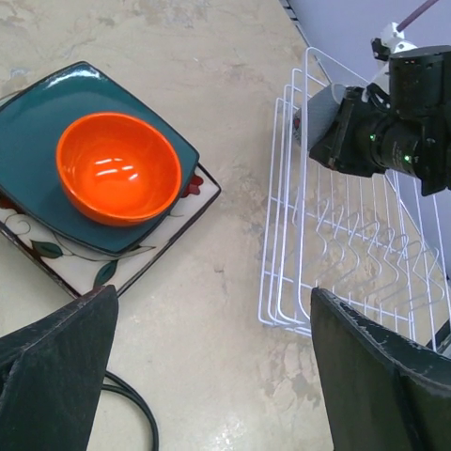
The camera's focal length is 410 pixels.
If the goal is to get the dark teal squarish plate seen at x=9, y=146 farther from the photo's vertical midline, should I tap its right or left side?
Right
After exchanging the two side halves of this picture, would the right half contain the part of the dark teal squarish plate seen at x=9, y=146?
Yes
